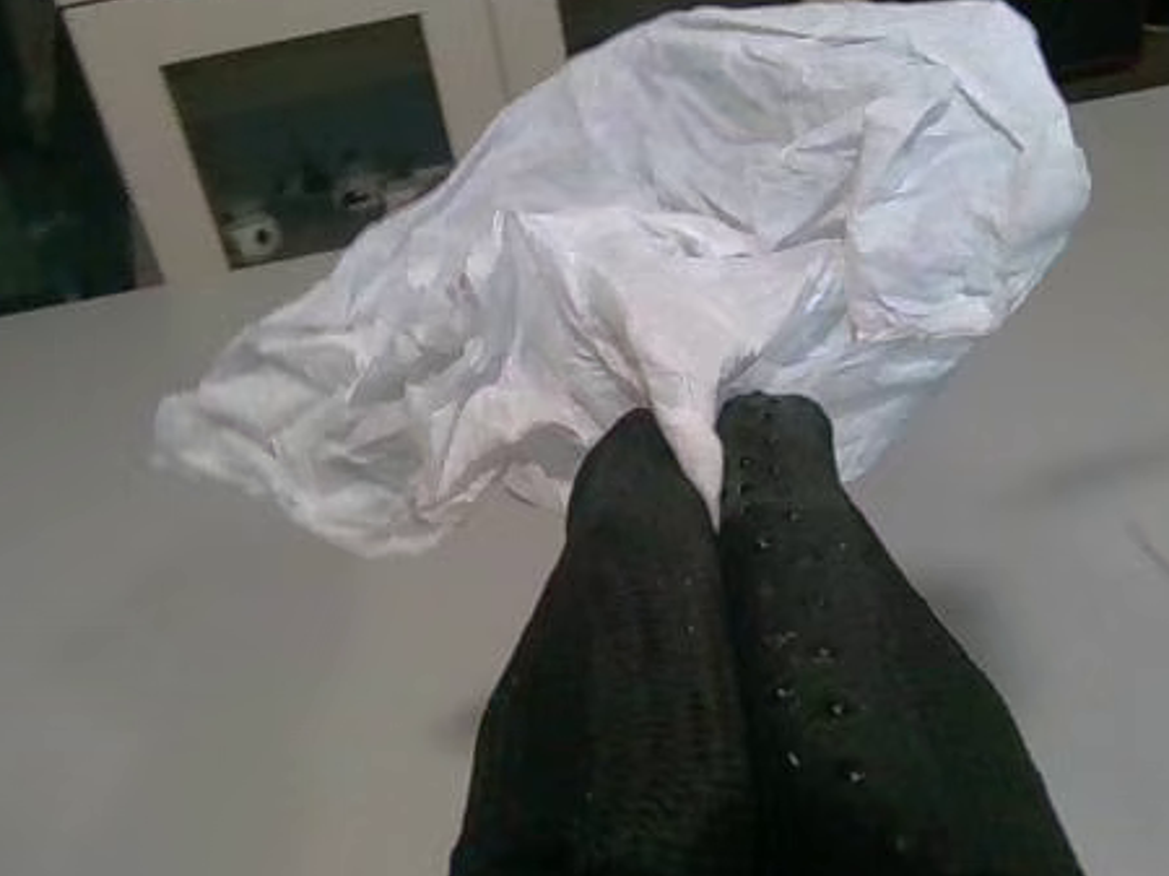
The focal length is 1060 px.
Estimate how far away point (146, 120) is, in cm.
89.5
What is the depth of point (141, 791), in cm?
23.7
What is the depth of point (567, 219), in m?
0.13
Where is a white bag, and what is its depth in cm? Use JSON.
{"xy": [809, 196], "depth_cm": 12.1}
